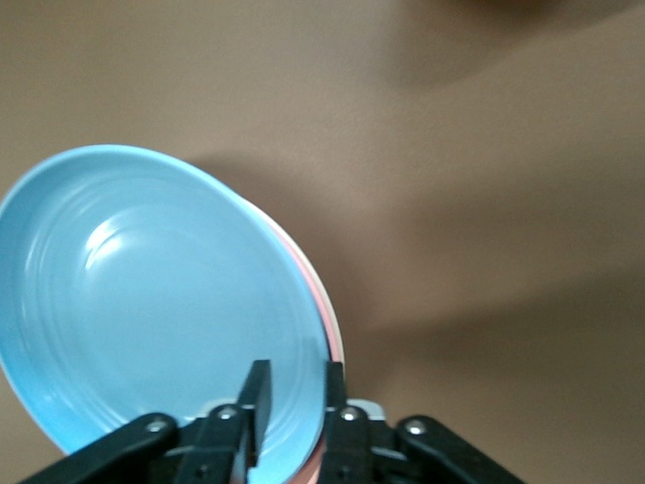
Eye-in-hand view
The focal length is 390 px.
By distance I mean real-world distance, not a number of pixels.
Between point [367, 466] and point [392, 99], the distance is 6.2 inches.
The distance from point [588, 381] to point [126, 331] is 9.8 inches.
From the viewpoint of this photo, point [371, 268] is 8.1 inches away.
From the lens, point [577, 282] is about 7.1 inches away.
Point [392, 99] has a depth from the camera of 7.4 inches.
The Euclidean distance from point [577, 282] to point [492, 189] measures 2.3 inches.
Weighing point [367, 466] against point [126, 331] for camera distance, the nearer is point [367, 466].
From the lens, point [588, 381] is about 7.3 inches away.
